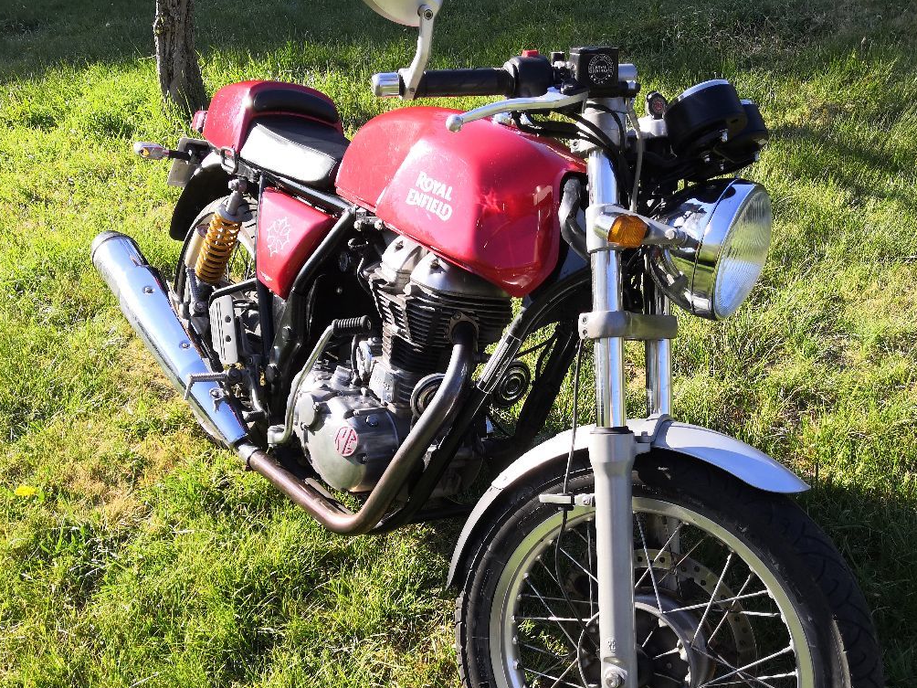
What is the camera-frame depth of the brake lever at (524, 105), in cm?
108.1
